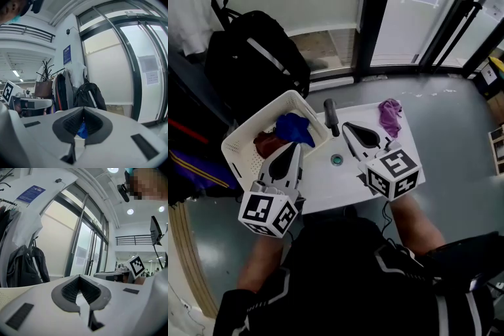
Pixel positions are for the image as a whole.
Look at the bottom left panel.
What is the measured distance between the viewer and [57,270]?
971 millimetres

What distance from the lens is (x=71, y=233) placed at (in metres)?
1.232

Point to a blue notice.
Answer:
(31, 194)

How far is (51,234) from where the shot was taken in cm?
85.7

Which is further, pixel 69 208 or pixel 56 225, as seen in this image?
pixel 69 208

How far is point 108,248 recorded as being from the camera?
3.156m

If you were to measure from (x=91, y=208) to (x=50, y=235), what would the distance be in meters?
2.405

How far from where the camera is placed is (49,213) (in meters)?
0.760

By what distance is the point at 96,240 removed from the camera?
196.8 cm

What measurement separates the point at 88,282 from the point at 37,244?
106.2cm

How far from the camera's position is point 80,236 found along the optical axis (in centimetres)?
142.3

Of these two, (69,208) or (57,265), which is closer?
(57,265)

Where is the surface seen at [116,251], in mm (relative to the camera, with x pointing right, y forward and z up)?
(2815, 3889, 3)

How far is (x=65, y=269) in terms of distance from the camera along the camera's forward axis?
1.114 meters

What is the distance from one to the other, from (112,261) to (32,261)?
151.83 inches

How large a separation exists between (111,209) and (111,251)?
2.899 m

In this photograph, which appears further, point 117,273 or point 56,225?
point 56,225

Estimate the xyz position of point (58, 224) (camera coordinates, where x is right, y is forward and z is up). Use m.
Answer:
(-0.577, 0.946, 0.639)
